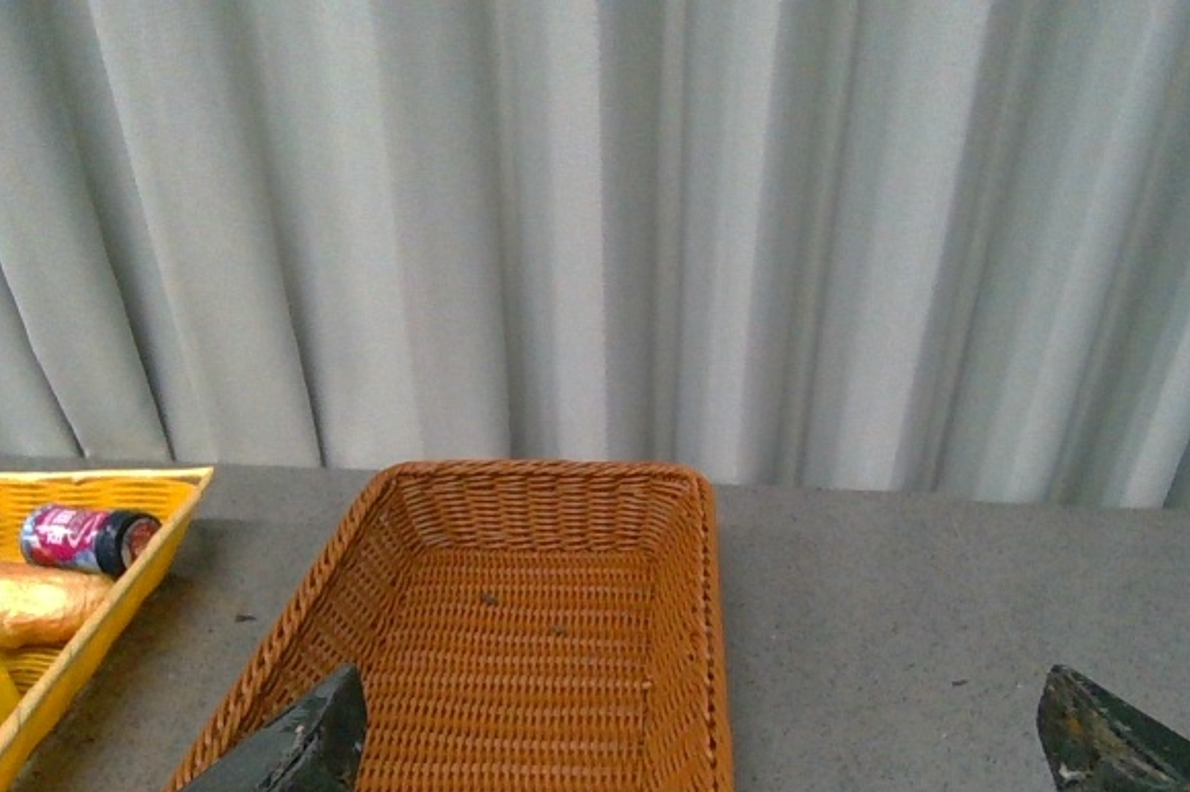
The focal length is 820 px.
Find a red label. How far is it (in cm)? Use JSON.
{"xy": [87, 540], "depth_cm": 55.8}
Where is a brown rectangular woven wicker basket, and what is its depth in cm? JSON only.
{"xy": [513, 678], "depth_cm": 48.7}
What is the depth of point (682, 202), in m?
0.643
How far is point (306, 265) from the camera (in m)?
0.666
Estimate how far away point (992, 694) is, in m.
0.496
